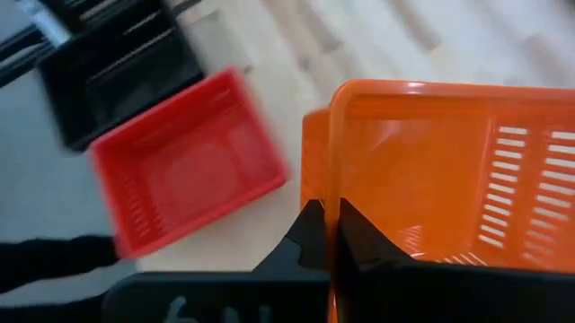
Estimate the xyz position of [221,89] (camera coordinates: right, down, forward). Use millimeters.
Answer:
(-65, -70, 276)

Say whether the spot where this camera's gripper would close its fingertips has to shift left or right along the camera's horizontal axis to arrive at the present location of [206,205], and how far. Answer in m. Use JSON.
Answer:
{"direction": "left", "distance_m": 0.097}

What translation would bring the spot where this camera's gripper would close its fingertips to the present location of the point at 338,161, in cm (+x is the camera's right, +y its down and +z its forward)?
(0.4, -1.9, -2.3)

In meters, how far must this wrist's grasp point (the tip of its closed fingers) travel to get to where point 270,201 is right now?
0.345

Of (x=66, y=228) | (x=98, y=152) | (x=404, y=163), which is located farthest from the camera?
(x=66, y=228)

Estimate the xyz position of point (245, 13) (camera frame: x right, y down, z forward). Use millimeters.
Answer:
(-79, -273, 522)

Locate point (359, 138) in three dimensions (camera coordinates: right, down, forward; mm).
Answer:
(38, -13, 154)

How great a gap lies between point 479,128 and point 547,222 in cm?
6.1

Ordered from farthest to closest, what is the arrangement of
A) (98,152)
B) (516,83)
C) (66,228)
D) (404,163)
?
(66,228) → (516,83) → (98,152) → (404,163)

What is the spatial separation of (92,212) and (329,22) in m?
1.419

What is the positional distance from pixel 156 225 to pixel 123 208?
0.036 meters

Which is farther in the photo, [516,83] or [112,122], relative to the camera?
[516,83]

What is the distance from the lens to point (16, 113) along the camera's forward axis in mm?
1557

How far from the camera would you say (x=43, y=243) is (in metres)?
0.919

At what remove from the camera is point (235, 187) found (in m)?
0.300

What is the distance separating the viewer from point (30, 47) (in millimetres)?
548

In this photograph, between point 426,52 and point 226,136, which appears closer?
point 226,136

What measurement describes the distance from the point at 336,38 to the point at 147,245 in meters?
0.419

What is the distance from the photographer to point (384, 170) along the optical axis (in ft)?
0.526

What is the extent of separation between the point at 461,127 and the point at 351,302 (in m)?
0.139

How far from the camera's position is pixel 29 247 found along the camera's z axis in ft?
2.813

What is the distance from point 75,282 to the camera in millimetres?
1290

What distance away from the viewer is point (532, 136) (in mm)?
158

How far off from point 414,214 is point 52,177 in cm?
179.6

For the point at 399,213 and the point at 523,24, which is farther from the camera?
the point at 523,24

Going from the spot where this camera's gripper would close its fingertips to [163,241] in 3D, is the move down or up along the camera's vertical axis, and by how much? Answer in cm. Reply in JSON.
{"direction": "down", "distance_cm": 5.1}

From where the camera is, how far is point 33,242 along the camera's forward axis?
2.908ft
